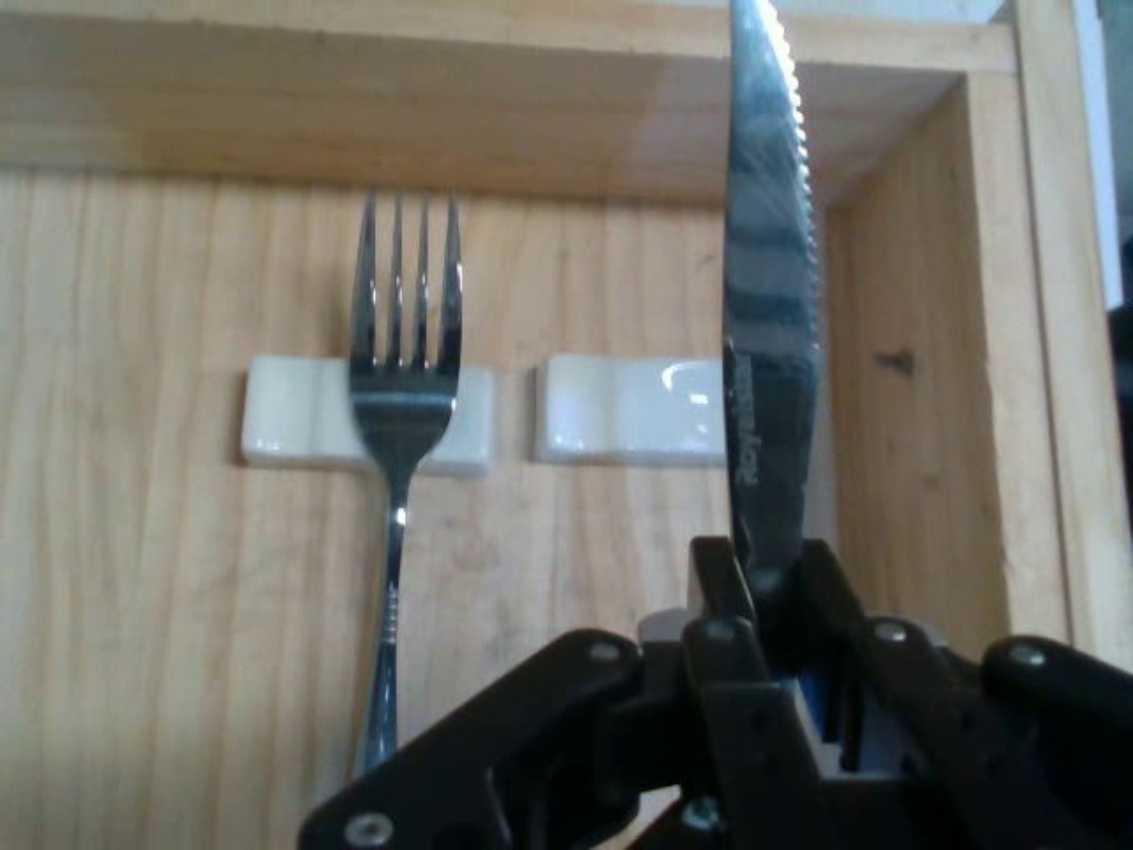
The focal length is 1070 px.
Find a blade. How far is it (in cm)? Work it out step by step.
Location: (769, 229)
Opposite edges: (724, 314), (816, 311)
Size in pixels = √((816 − 724)² + (314 − 311)²) = 92 px
Real size ≈ 1.4 cm
Distance from the camera = focal length × real size ÷ size in pixels = 1070 × 1.4 ÷ 92 = 16.3 cm
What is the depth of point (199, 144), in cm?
33.1
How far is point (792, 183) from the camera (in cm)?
16.3
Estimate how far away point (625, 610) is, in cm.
32.8
